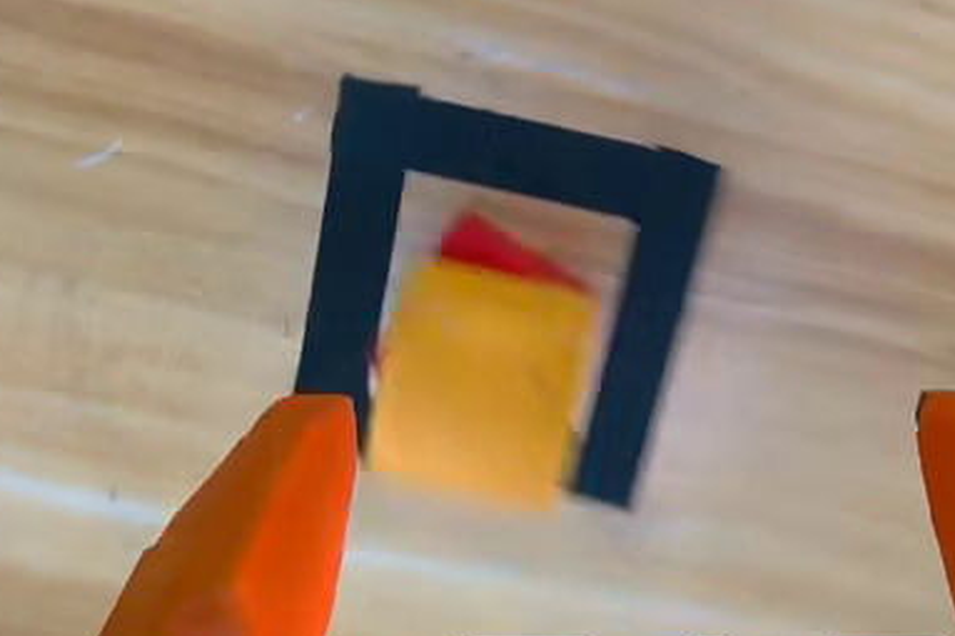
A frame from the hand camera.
**Would the yellow cube go between two walls 70 mm apart? Return JSON.**
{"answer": true}

